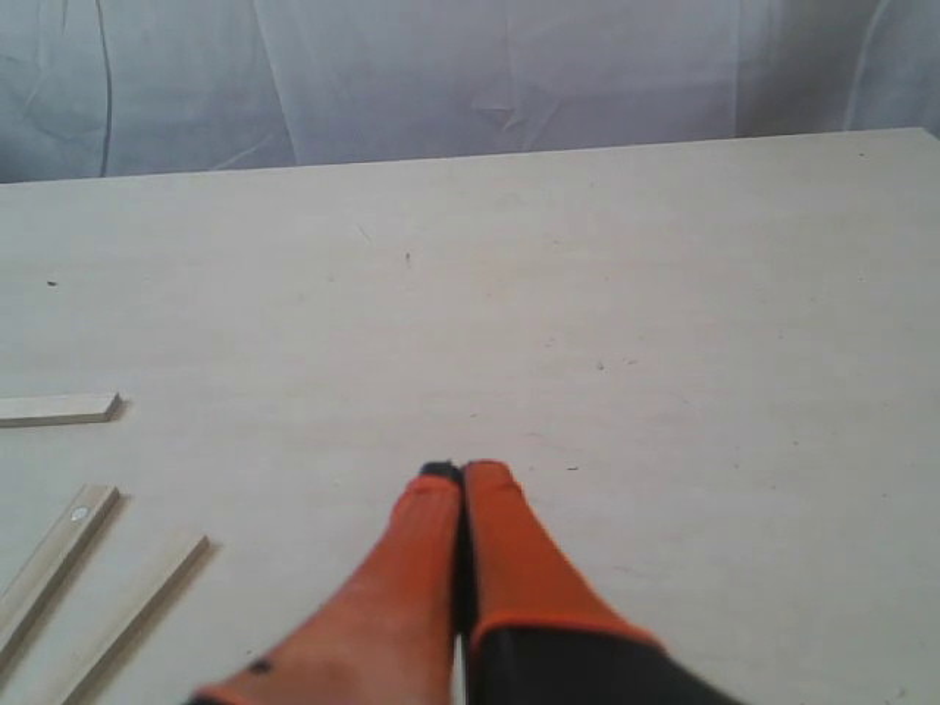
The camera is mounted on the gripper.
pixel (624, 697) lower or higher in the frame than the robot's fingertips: Lower.
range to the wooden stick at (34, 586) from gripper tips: 289 mm.
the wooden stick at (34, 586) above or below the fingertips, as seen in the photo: Below.
